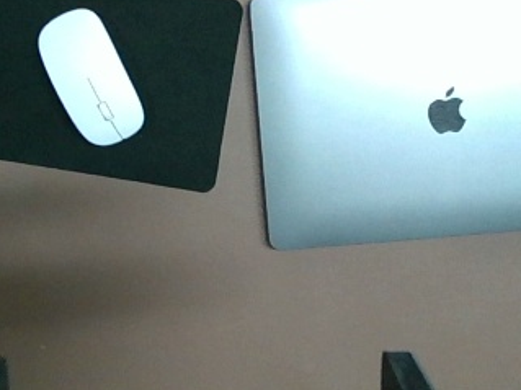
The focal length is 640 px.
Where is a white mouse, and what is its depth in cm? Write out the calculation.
Position in the image: (97, 93)
Edge pixels: (58, 16), (120, 139)
Span in the image = sqrt((120 - 58)^2 + (139 - 16)^2) = 138 px
Actual span: about 11.0 cm
Depth = focal length * actual span / span in the image = 640 * 11.0 / 138 = 51.0 cm
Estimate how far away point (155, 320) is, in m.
0.542
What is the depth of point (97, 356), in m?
0.546
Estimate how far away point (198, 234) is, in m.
0.535
